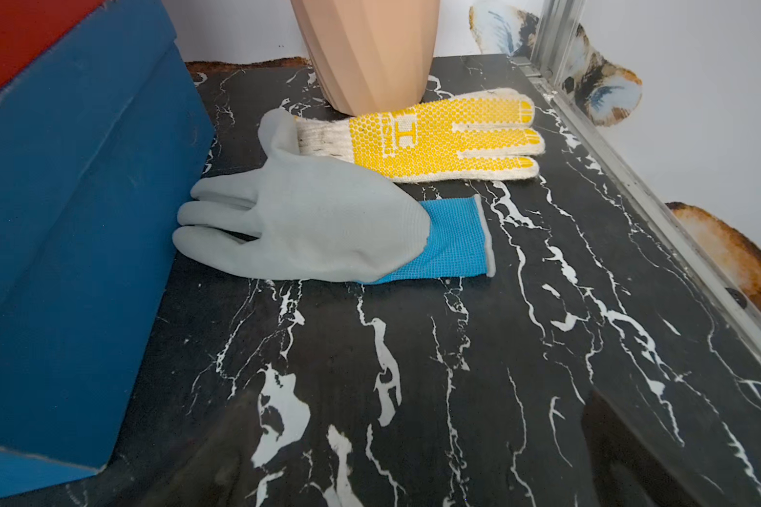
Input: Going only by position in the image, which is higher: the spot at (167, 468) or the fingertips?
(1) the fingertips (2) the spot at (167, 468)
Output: (1)
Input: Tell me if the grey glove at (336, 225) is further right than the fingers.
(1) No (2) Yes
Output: (1)
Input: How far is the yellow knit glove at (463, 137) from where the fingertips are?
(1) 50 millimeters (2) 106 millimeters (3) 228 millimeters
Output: (3)
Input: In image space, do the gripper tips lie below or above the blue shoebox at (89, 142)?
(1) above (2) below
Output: (2)
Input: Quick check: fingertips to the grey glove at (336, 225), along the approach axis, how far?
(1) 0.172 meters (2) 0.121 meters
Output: (2)
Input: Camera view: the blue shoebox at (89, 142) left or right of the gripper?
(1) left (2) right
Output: (1)
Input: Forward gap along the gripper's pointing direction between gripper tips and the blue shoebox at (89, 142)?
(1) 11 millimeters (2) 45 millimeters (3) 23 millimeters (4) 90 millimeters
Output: (4)
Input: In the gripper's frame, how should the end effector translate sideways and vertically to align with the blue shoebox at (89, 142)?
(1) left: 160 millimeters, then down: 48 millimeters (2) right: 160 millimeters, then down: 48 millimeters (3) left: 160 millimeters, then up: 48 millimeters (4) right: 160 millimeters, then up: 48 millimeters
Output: (3)
